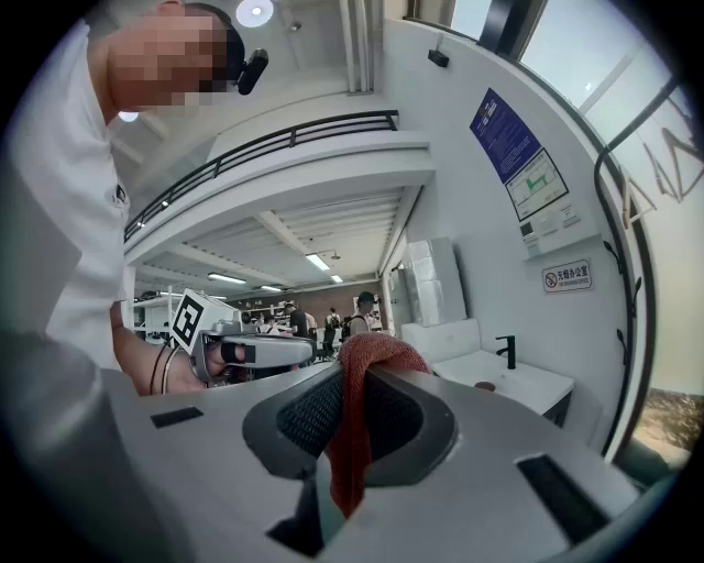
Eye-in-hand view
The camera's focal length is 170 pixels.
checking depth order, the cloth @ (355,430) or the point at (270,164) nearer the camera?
The cloth @ (355,430) is nearer the lens.
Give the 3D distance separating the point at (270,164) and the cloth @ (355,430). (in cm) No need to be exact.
It comes to 198 cm.
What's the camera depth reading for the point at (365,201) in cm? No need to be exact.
223 cm.
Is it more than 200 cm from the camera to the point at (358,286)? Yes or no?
Yes
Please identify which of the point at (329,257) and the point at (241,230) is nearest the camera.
The point at (241,230) is closer.
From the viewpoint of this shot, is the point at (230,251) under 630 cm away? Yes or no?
Yes
